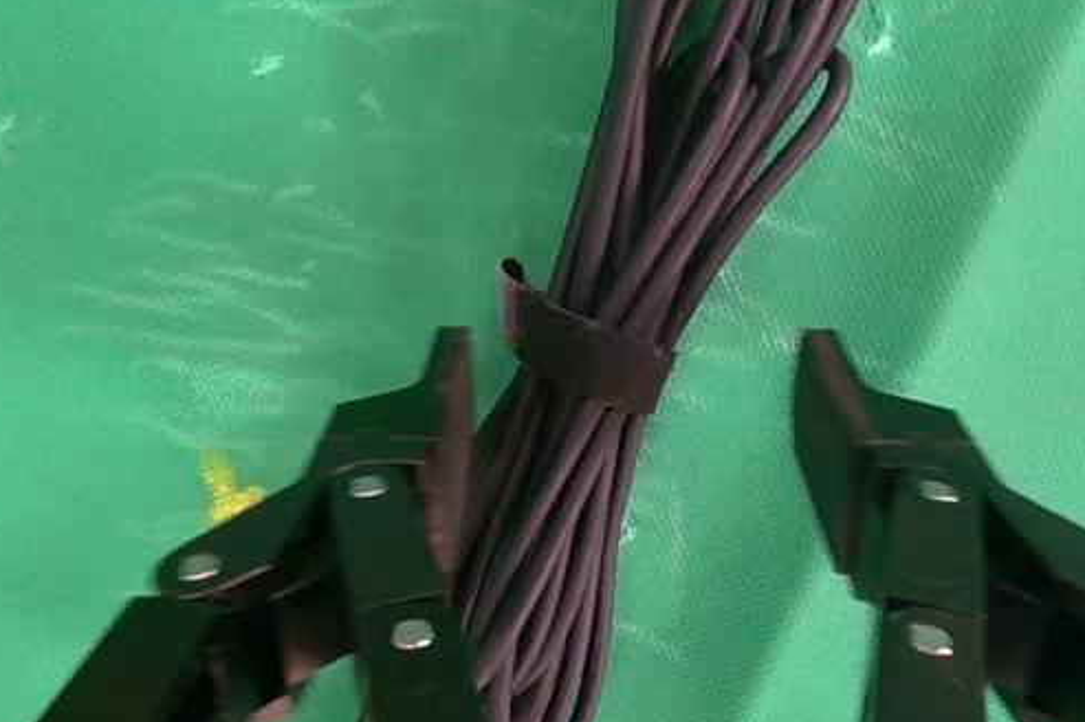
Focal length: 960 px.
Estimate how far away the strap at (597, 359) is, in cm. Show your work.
Real size: about 2.9 cm
Endpoints: (503, 306), (658, 394)
Size in pixels = sqrt((658 - 503)^2 + (394 - 306)^2) = 178 px
Depth = focal length * real size / size in pixels = 960 * 2.9 / 178 = 15.6 cm
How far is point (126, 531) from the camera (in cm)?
17.8
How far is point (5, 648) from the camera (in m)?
0.181
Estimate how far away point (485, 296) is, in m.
0.174
